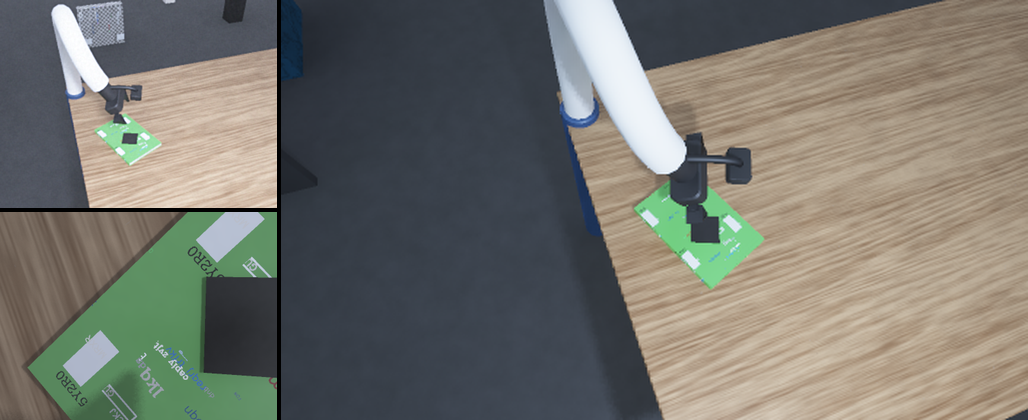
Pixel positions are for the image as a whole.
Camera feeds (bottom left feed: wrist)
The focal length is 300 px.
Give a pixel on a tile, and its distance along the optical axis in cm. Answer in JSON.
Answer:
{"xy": [257, 326], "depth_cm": 17.4}

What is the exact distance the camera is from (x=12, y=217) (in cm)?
21.6

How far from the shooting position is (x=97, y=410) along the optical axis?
0.204 m

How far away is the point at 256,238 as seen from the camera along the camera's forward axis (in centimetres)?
17.1

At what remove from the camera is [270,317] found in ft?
0.564

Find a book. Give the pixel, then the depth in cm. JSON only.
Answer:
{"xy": [160, 312], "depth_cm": 18.8}

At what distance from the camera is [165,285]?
0.608 feet

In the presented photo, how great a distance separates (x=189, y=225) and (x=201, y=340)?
0.071 m

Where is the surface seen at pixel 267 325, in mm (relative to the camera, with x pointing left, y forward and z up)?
(-75, 173, -6)

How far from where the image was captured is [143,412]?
19.8cm

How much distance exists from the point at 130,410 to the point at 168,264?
98 mm

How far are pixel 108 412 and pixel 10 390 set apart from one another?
8.2 centimetres

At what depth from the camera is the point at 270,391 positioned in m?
0.179

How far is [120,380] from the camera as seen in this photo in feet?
0.652

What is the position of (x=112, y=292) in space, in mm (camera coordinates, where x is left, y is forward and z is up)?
(17, 193, 15)
